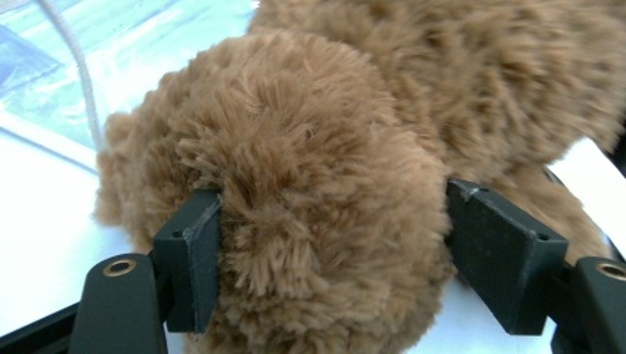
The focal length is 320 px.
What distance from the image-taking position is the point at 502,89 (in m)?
0.10

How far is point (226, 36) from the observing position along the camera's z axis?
0.958 ft

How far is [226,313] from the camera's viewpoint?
8.5 cm

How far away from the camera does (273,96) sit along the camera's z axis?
0.09 metres

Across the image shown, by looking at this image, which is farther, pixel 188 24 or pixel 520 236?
pixel 188 24

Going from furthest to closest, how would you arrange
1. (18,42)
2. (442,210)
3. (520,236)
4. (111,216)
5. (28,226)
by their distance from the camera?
1. (18,42)
2. (28,226)
3. (111,216)
4. (442,210)
5. (520,236)

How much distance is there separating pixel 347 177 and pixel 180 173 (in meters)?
0.05

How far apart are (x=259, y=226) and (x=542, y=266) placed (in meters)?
0.07

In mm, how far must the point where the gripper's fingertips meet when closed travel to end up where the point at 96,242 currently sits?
146

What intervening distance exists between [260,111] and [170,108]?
0.103 feet

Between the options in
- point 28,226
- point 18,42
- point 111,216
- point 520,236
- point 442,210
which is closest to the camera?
point 520,236

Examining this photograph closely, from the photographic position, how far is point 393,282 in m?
0.09

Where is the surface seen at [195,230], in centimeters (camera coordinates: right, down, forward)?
(-2.6, 1.2, 7.0)

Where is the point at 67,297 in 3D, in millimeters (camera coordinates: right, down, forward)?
(-123, 60, 159)

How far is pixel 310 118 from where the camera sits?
0.09m

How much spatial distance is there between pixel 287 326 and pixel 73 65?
0.929ft

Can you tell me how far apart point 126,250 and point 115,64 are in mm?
168

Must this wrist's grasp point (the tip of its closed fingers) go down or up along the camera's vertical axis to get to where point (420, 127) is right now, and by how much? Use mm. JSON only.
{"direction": "up", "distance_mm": 22}

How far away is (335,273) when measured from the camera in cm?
8.2

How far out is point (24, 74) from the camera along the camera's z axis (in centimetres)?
24.4

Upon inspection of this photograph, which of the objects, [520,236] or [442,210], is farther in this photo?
[442,210]

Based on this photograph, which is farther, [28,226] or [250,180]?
[28,226]

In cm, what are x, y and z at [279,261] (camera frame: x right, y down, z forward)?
(-0.8, 2.1, 8.0)

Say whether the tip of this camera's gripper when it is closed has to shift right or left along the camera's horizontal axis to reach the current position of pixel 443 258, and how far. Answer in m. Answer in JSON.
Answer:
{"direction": "right", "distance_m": 0.029}

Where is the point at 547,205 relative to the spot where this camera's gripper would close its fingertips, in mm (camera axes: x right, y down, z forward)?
(79, 3, 7)

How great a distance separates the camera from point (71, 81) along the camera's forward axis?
0.24m
